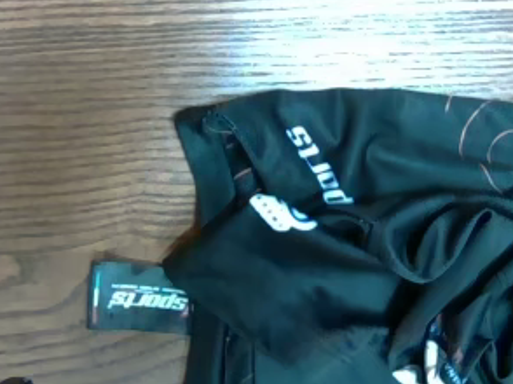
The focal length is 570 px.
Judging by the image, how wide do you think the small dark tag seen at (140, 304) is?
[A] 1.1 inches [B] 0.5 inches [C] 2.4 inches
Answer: [A] 1.1 inches
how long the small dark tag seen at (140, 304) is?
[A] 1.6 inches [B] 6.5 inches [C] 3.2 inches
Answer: [A] 1.6 inches
